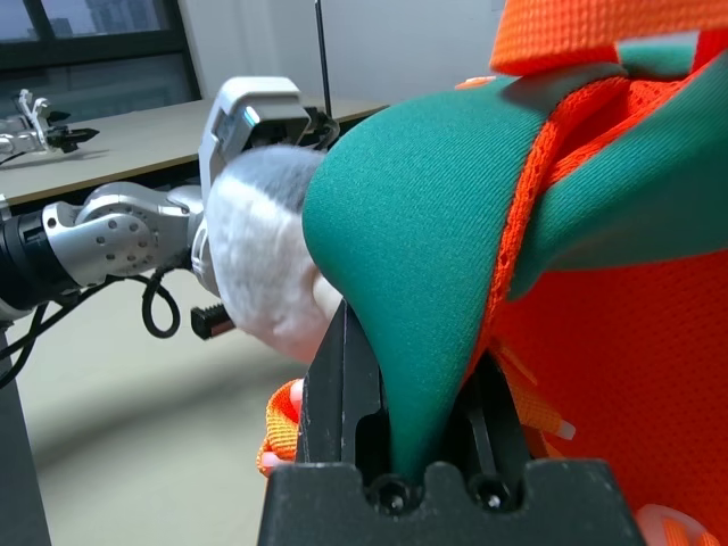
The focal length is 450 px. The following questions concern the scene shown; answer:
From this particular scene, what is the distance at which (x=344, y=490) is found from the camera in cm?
6.1

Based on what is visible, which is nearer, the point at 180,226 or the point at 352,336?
the point at 352,336

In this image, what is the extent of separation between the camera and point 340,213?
85 mm

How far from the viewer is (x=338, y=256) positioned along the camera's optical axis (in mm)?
88

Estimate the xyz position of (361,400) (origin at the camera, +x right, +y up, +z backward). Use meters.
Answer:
(0.001, -0.023, -0.079)

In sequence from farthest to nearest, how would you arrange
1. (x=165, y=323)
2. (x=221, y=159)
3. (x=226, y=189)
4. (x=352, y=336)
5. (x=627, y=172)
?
(x=165, y=323) > (x=221, y=159) > (x=226, y=189) > (x=352, y=336) > (x=627, y=172)

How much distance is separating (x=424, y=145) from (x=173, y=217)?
262 mm

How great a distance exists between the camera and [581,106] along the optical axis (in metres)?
0.071

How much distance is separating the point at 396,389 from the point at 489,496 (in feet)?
0.073

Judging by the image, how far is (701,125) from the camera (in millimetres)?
63

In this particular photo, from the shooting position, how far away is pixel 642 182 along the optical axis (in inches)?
2.60

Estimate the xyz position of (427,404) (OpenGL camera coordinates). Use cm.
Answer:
(1.2, -2.2, -7.4)

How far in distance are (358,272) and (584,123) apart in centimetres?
4.6

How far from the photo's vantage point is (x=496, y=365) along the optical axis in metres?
0.086

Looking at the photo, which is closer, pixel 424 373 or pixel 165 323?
pixel 424 373

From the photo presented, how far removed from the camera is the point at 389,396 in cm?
8.0

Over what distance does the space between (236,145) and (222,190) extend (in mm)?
73

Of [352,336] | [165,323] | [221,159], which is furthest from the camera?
[165,323]

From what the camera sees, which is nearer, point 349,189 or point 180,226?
point 349,189

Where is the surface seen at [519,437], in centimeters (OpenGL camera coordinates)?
(2.7, -2.8, -7.4)

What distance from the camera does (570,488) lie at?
0.203 ft

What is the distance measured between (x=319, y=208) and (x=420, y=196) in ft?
0.075

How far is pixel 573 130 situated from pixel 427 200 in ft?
0.087
